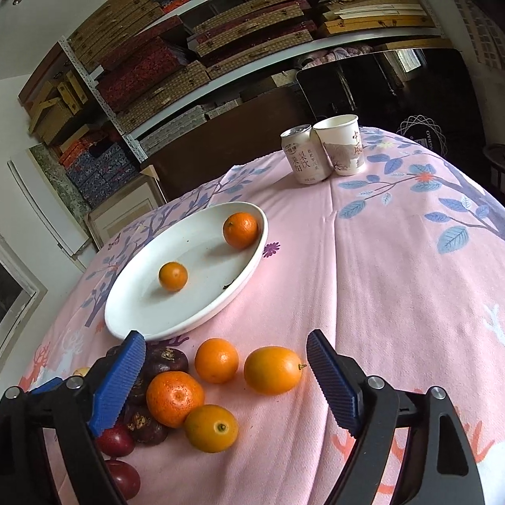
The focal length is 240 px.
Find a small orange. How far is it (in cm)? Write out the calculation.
Location: (173, 276)
Edge pixels: (162, 266), (183, 287)
Apparent size = sqrt((183 - 162)^2 + (287 - 266)^2) = 30 px
True size: about 3.8 cm
Distance from the camera = focal length * true size / apparent size = 240 * 3.8 / 30 = 30.4 cm
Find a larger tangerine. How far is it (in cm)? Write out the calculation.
Location: (240, 230)
Edge pixels: (237, 212), (246, 248)
Apparent size = sqrt((246 - 237)^2 + (248 - 212)^2) = 37 px
True size: about 4.6 cm
Distance from the camera = focal length * true size / apparent size = 240 * 4.6 / 37 = 29.8 cm
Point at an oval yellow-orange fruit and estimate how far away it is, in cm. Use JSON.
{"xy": [273, 369], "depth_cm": 14.6}
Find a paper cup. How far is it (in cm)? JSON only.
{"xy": [342, 144], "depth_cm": 28.5}
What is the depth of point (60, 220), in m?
1.30
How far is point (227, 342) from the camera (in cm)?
19.1
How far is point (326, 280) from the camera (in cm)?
21.1
